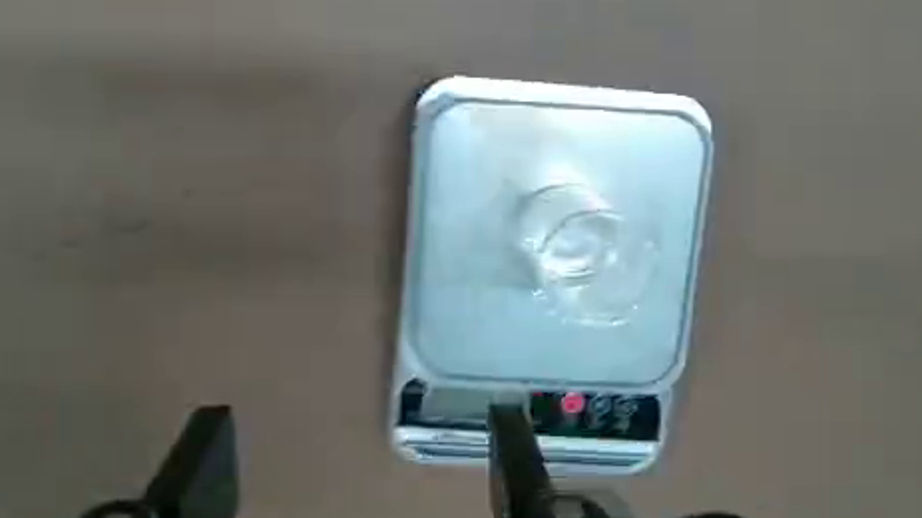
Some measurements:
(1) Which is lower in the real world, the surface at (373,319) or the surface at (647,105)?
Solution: The surface at (373,319)
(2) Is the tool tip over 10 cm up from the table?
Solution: Yes
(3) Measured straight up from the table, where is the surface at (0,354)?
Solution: About 0.0 cm
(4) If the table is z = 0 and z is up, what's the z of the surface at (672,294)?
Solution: About 3.3 cm
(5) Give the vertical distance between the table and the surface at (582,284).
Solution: About 3.2 cm
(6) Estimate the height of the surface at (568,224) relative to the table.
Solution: About 3.5 cm
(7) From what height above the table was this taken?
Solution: About 39.0 cm
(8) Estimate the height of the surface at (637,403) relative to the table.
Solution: About 2.0 cm
